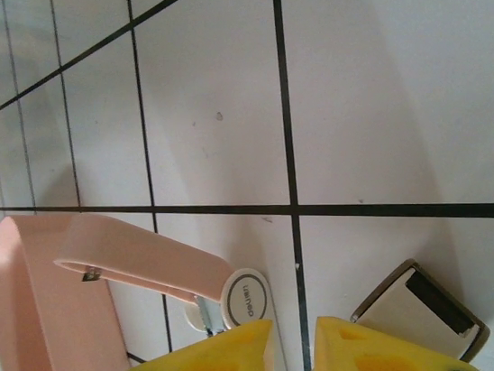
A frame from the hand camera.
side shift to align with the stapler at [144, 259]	Left: 0.047 m.
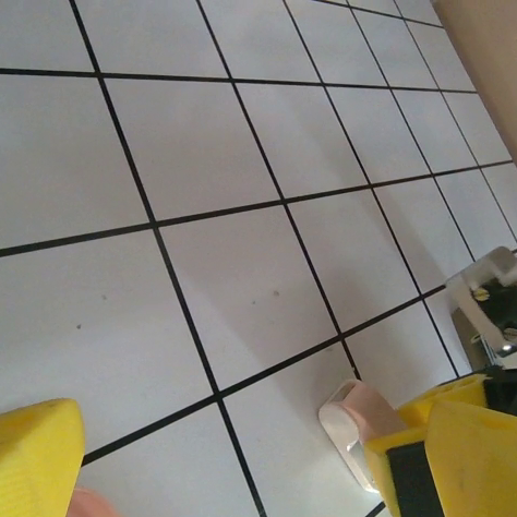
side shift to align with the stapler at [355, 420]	Right: 0.056 m.
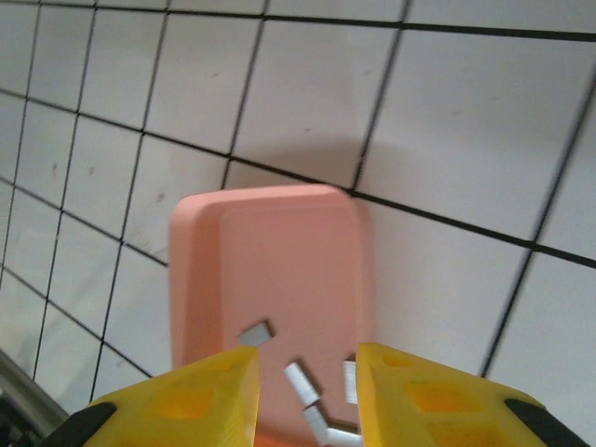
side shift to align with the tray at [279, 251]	Left: 0.015 m.
